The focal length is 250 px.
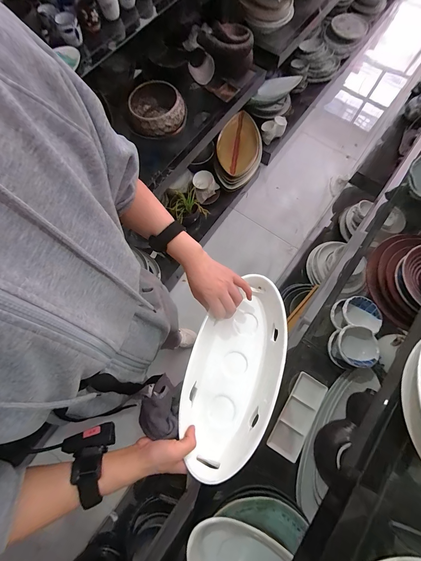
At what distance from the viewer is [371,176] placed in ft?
5.17

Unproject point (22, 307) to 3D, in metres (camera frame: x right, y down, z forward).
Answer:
(-0.135, 0.019, 0.177)

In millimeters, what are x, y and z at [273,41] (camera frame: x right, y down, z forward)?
(298, -1130, 1156)

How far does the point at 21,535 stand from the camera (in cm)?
27.8

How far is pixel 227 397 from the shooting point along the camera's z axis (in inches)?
16.49

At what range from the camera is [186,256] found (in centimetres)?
42.6

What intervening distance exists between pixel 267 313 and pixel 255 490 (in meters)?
0.44

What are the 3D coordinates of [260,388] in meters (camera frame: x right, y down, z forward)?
(0.084, 0.182, 0.412)

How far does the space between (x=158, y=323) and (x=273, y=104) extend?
63.09 inches

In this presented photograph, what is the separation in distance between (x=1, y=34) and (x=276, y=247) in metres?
1.44

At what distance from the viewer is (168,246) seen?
16.62 inches

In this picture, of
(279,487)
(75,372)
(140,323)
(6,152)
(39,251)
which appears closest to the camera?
(6,152)

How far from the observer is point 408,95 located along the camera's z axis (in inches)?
68.33

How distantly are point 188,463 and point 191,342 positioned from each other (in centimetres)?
90.1

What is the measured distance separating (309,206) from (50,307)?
5.374ft

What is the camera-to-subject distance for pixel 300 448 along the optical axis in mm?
632

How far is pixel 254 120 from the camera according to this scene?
1.51 metres

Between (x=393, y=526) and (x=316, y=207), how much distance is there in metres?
1.45

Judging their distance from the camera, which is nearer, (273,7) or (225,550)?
(225,550)

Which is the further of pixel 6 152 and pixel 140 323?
pixel 140 323

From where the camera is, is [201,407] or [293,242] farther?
[293,242]

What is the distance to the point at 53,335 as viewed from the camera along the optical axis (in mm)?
201

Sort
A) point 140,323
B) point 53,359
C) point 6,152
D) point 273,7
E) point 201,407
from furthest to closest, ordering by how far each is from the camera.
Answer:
point 273,7, point 140,323, point 201,407, point 53,359, point 6,152
